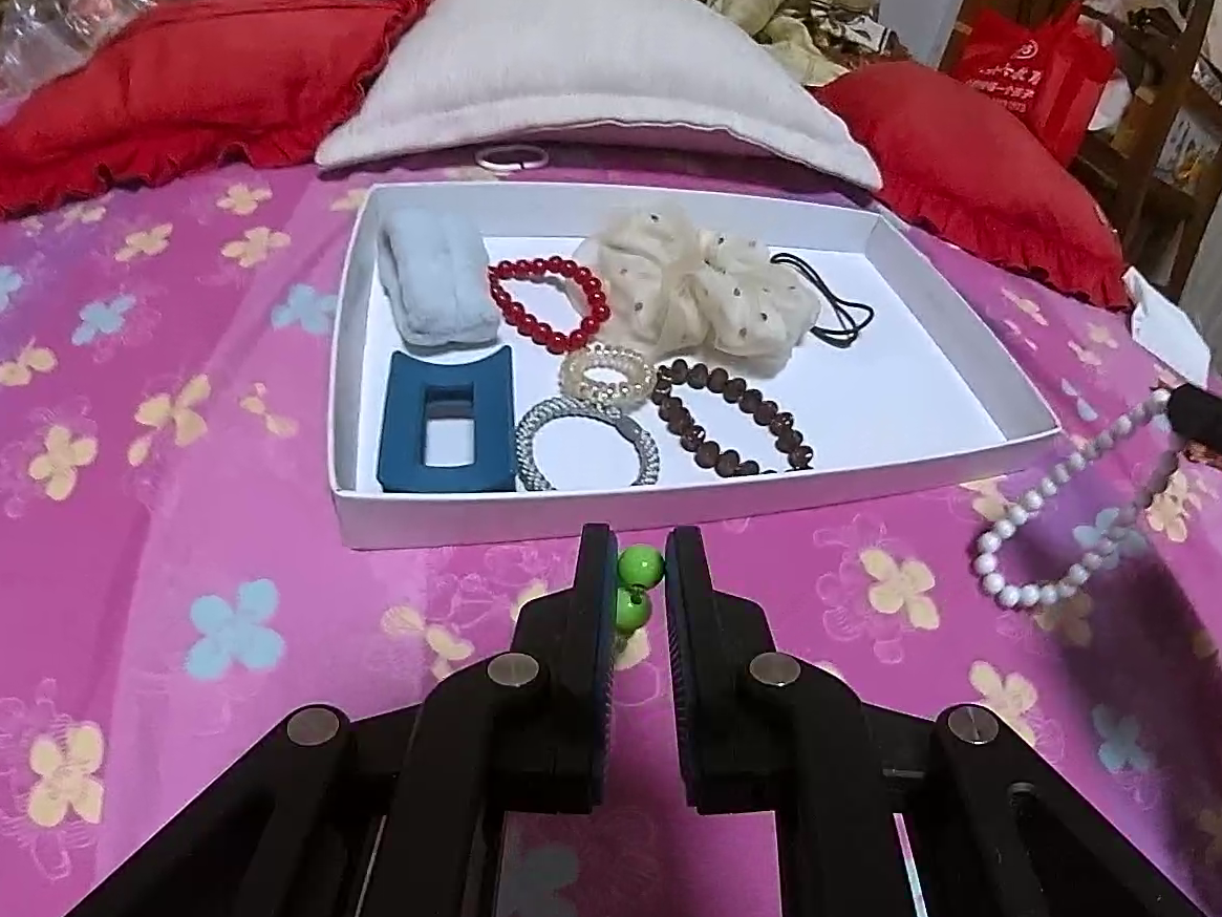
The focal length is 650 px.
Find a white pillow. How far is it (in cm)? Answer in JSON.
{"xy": [518, 50], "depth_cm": 40.2}
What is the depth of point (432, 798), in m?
0.056
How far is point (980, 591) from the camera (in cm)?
24.4
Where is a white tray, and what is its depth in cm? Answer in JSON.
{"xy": [926, 401], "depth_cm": 33.1}
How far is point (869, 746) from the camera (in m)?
0.064
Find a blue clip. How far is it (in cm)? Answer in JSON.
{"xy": [420, 386], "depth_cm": 23.0}
